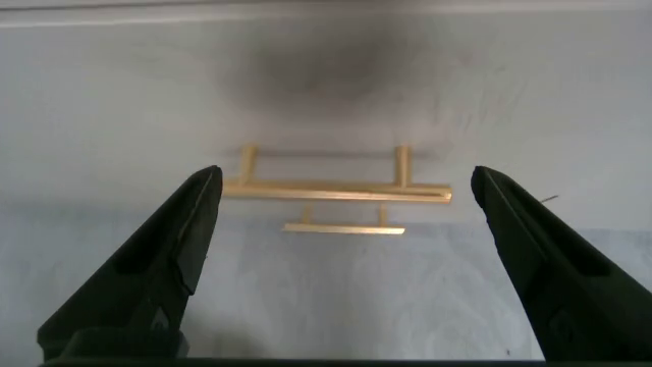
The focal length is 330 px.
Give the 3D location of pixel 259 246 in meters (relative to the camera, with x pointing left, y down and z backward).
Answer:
(0.122, 0.113, -0.614)

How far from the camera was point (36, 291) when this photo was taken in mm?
663

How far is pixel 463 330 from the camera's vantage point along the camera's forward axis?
0.539 m

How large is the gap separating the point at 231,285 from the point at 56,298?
36.4 centimetres

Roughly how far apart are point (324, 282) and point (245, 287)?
0.144m

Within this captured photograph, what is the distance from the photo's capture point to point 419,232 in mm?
579

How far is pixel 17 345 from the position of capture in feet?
2.100

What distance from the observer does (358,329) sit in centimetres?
55.5

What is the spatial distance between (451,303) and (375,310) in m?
0.125

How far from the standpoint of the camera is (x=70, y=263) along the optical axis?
0.653 m

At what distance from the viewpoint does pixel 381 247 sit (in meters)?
0.584

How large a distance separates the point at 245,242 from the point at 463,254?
38.6 centimetres

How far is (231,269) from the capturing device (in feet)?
2.004

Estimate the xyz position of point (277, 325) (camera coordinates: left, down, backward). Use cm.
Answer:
(8.3, 24.2, -57.3)

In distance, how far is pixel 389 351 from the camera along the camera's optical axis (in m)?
0.546

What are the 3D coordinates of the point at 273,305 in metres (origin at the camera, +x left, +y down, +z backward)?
(0.091, 0.211, -0.583)

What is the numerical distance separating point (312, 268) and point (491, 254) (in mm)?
304

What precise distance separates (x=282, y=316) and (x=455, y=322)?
0.288 m
